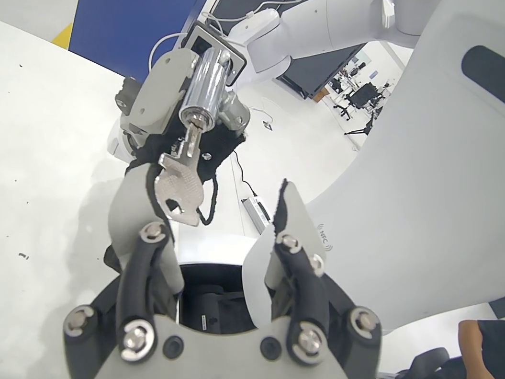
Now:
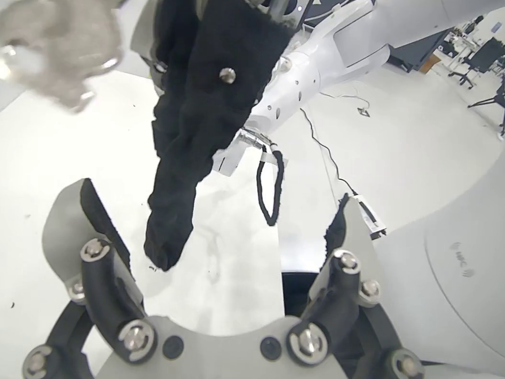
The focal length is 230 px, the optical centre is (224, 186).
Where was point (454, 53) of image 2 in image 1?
[340, 90]
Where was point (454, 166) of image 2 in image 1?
[330, 179]
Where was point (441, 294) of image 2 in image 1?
hidden
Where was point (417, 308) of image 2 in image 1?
hidden
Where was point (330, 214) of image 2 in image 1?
[233, 212]
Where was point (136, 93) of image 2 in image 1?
[25, 52]
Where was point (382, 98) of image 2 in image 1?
[283, 116]
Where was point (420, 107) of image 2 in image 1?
[310, 128]
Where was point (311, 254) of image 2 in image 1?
[212, 246]
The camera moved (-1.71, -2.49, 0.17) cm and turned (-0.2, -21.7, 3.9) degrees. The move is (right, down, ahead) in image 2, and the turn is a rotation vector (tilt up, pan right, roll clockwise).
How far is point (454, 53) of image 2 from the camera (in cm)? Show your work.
Match in image 1: (340, 90)
Lens distortion: too large to triangulate
Depth by eye ~ 437.9 cm
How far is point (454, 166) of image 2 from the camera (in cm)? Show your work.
Match in image 1: (330, 179)
Lens distortion: too large to triangulate
Depth by eye ~ 215.9 cm
